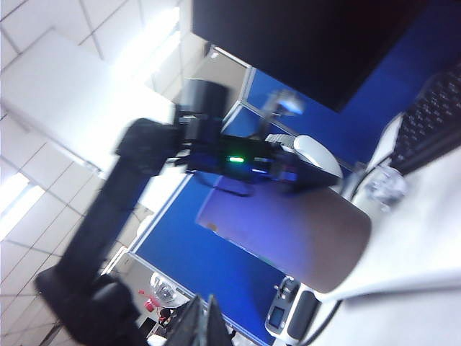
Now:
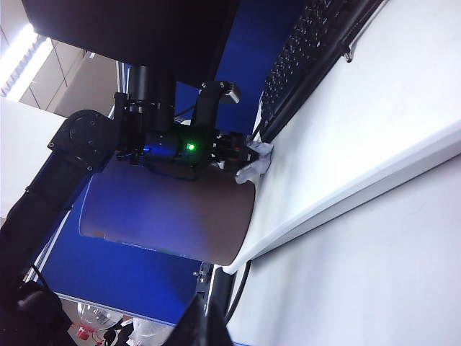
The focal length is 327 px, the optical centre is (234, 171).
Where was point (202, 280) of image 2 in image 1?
[283, 296]
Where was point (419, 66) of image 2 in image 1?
out of view
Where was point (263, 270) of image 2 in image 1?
[360, 311]
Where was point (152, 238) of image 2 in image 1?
[258, 245]
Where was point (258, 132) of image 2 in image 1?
[383, 165]
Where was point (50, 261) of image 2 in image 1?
[151, 235]
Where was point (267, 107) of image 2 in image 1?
[404, 142]
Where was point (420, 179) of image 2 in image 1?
out of view
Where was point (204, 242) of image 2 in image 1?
[306, 263]
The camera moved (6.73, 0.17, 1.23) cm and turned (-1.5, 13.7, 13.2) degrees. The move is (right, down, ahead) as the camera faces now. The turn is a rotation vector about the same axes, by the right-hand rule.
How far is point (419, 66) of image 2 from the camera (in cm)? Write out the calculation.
In image 1: out of view, so can't triangulate
Estimated depth ≈ 23.6 cm
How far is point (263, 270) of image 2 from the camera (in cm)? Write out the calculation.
In image 1: (360, 311)
Lens distortion: small
Corrected for the turn = (360, 311) rotated by (1.5, -13.7, -13.2) degrees = (301, 271)
Disparity in x = 301 - 263 = 38 px
Pixels from centre = 301 - 234 = 67 px
Depth = (focal length · move right - pixels from centre · move ahead) / disparity = (327 · 6.73 - 67 · 1.23) / 38 = (2200.71 - 82.41) / 38 = 2118.3 / 38 = 55.7 cm
